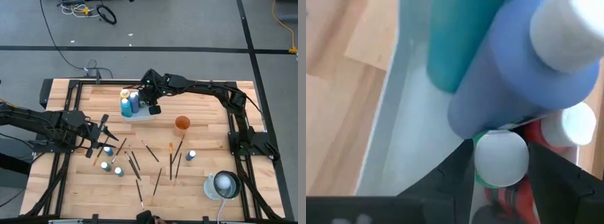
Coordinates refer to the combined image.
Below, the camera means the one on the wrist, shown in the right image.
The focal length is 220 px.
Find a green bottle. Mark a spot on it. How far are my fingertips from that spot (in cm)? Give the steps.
Where the fingertips would meet: at (505, 160), depth ≈ 10.9 cm
Green bottle: at (500, 159), depth ≈ 10.0 cm
Forward = object depth - fingertip depth = 10.0 - 10.9 = -0.9 cm
Right of the fingertips ≈ -0.3 cm
Down from the fingertips ≈ -0.2 cm
Distance = sqrt(forward^2 + right^2 + down^2) = sqrt((-0.9)^2 + (-0.3)^2 + (-0.2)^2) = 1.0 cm
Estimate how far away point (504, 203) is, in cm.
17.0
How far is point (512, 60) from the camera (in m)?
0.08
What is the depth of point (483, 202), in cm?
20.4
